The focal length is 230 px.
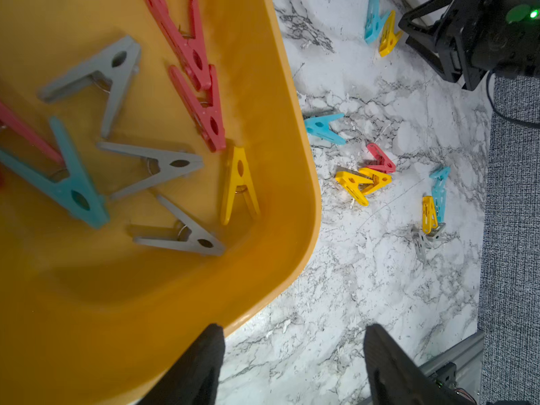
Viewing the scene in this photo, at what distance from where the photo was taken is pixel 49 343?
0.352ft

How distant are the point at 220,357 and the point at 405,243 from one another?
1.022 ft

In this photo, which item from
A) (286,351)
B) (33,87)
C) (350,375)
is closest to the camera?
(33,87)

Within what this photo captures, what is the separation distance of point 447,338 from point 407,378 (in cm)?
49.4

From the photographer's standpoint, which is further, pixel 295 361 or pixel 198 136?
pixel 295 361

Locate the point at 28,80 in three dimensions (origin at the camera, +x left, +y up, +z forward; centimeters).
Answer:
(11.9, 5.6, 12.4)

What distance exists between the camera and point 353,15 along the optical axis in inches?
9.70

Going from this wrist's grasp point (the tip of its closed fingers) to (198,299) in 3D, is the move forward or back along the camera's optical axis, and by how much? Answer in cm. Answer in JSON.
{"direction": "forward", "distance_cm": 4.6}

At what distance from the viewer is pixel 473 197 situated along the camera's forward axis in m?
0.452

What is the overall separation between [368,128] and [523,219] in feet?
1.710

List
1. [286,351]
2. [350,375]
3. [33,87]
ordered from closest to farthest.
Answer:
[33,87] < [286,351] < [350,375]

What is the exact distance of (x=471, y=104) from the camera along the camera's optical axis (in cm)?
43.3

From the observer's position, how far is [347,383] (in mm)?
256

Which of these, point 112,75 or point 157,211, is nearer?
point 112,75

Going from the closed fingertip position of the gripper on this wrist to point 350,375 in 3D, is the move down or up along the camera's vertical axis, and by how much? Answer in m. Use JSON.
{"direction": "down", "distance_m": 0.140}

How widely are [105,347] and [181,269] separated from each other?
53 mm

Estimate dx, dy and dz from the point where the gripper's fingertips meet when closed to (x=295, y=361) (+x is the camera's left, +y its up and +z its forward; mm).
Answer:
(-18, -94, 123)

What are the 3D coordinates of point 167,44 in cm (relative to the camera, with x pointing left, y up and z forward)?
(6.5, 9.6, 15.4)

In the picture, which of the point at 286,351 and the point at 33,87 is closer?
the point at 33,87

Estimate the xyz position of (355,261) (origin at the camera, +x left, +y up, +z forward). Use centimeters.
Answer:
(-10.2, -6.6, 25.8)

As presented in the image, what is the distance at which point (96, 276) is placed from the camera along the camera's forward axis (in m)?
0.139

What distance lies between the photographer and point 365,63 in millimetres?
259

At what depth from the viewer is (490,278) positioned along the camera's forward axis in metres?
0.506

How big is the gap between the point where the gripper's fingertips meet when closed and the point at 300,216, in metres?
0.074

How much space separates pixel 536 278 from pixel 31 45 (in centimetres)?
81.0

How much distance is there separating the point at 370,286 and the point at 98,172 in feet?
0.941

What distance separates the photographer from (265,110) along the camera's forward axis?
0.151 meters
